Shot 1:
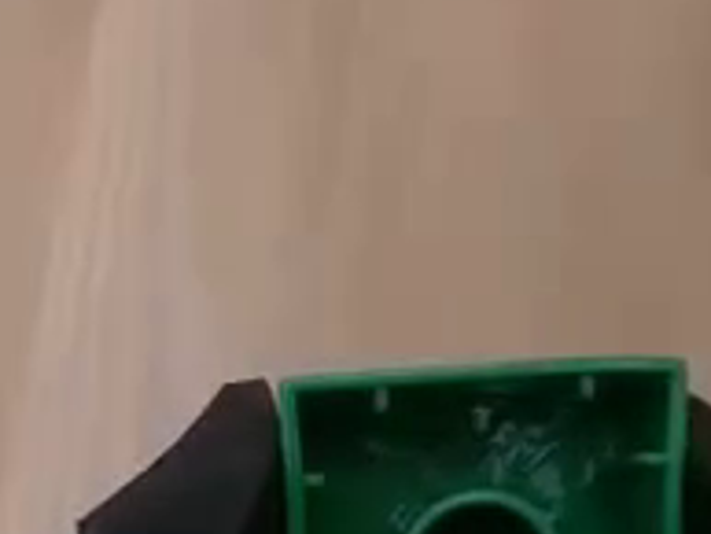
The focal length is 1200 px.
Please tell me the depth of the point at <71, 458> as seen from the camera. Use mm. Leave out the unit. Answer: 197
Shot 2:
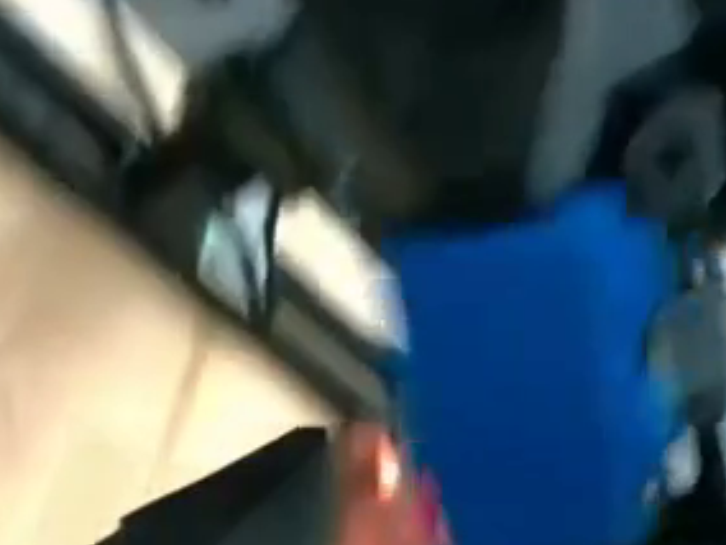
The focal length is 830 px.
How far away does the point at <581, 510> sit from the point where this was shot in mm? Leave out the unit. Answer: 93
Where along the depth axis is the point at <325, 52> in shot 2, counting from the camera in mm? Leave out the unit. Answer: 132
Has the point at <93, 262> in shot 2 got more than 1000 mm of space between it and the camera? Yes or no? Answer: no
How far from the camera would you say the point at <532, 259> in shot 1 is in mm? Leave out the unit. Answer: 239
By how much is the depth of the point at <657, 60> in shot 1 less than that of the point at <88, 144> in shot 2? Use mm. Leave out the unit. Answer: 218
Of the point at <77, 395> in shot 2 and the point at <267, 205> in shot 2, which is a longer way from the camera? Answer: point at <267, 205> in shot 2
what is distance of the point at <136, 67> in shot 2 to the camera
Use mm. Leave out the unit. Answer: 589
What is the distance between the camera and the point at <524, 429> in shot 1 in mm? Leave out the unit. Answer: 96
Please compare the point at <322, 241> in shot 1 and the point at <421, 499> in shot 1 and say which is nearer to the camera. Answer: point at <421, 499> in shot 1
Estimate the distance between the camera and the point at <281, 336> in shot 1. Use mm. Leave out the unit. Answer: 218
